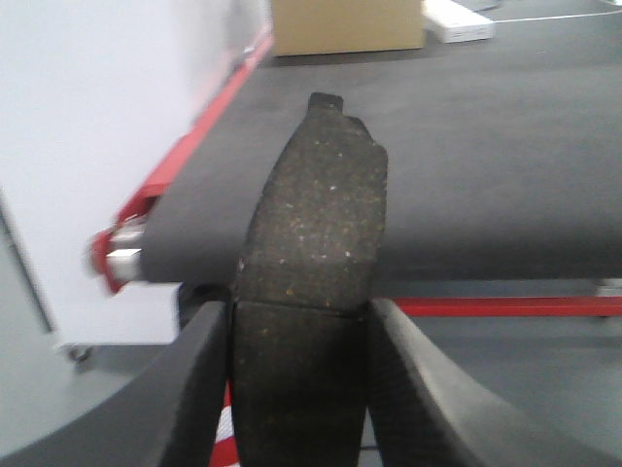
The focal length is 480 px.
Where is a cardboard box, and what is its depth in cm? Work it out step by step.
Pixel: (309, 26)
Edge pixels: (273, 27), (422, 27)
Size in pixels = 422 - 273 = 149 px
Physical size: about 42.3 cm
Depth = focal length * physical size / size in pixels = 480 * 42.3 / 149 = 136.3 cm
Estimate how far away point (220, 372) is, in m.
0.11
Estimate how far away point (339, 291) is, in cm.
11.9
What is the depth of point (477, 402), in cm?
7.8
